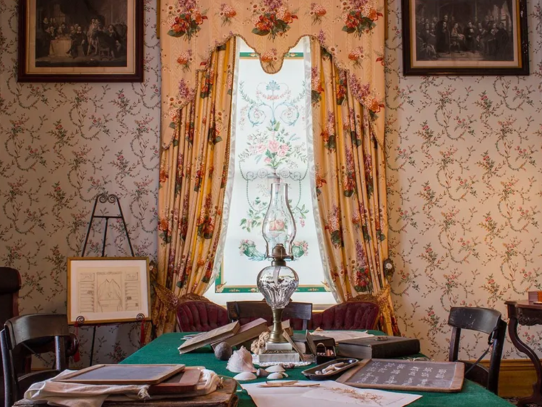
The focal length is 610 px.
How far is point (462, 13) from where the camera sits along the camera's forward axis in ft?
15.9

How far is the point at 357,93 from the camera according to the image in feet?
15.3

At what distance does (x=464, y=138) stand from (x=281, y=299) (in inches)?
128

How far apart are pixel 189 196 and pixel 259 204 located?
0.55m

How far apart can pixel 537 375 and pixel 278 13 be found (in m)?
3.23

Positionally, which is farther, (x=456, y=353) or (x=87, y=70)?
(x=87, y=70)

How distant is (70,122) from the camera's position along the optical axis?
15.6 feet

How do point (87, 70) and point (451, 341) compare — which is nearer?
point (451, 341)

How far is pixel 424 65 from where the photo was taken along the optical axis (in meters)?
4.79

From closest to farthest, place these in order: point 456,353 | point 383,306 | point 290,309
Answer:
point 456,353 < point 290,309 < point 383,306

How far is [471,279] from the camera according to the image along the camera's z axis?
15.4 ft

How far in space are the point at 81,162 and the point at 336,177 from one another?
1961 mm

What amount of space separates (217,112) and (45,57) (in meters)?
1.41

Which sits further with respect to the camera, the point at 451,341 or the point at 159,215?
the point at 159,215

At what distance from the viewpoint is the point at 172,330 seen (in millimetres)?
4551

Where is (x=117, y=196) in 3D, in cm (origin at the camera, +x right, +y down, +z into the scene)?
(-118, -5, 472)

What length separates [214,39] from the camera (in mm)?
4699

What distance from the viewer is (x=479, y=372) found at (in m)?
2.05

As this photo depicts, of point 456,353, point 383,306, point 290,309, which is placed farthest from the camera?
point 383,306

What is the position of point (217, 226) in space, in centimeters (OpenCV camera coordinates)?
(-40, 17, 462)

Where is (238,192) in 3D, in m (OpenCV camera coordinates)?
(-0.26, -0.08, 4.79)

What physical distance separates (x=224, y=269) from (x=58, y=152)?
5.13 ft

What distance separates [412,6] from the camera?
4.83 m
